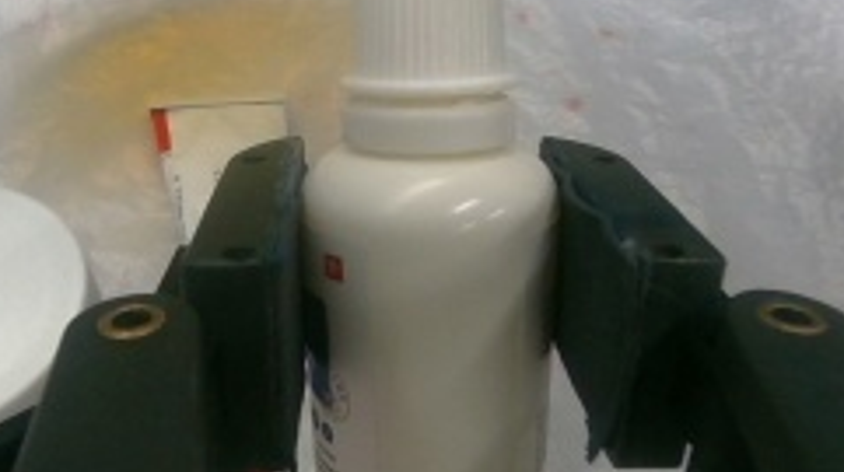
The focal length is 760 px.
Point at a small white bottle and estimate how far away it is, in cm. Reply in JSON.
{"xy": [429, 201], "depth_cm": 8.9}
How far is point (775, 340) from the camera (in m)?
0.071
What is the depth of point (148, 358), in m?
0.072
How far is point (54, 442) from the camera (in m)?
0.062
